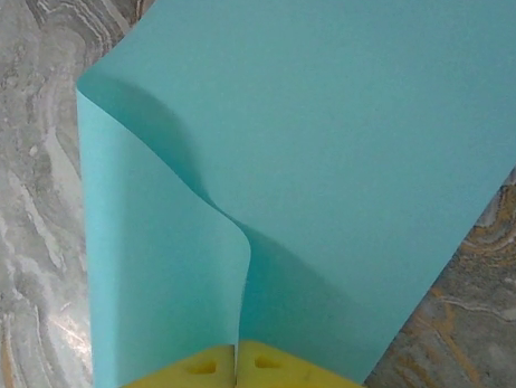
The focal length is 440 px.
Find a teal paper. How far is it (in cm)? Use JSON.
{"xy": [340, 101], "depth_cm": 9.9}
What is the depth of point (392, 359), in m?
0.090
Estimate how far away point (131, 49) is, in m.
0.115
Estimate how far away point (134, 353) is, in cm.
10.2
